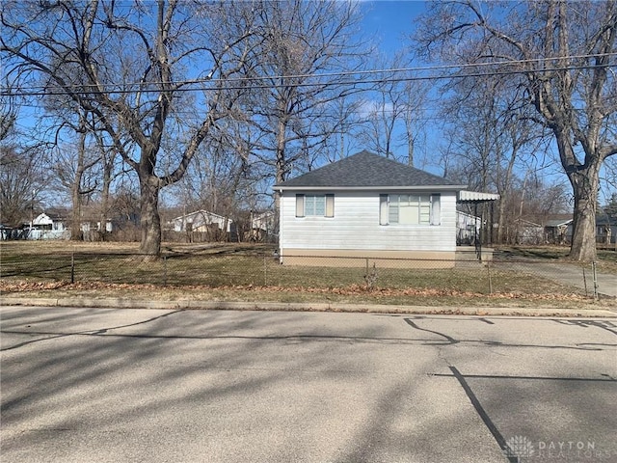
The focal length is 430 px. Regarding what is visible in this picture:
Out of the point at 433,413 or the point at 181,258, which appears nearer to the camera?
the point at 433,413

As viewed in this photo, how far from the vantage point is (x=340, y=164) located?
23141 mm

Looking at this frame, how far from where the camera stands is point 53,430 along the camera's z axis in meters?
3.81

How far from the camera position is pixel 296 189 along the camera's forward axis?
20.5 m

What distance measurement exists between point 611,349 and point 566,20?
64.9 ft

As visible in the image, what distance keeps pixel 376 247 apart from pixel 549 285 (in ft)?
25.4

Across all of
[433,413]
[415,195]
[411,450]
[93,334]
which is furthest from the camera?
[415,195]

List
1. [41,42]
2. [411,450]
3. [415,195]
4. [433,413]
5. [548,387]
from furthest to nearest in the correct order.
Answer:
[415,195] > [41,42] > [548,387] > [433,413] > [411,450]

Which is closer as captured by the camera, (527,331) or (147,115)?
(527,331)

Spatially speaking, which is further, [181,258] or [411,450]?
[181,258]

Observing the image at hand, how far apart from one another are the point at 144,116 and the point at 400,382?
1586cm

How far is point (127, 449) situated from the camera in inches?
137

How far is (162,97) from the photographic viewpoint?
55.8ft

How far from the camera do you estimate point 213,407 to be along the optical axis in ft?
14.2

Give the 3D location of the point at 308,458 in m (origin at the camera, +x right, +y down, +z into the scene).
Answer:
(0.00, 1.76, 3.37)

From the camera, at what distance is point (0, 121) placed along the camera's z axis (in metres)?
14.9

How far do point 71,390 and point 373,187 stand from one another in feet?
54.5

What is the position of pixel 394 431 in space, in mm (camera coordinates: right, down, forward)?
(761, 1764, 3834)

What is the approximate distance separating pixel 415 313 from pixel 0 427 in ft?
26.0

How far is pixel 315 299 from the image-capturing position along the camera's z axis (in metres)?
10.9

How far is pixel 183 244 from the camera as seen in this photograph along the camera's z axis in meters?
38.9

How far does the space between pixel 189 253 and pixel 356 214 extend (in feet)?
39.4

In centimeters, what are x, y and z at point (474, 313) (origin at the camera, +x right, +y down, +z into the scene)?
(379, 186, 992)
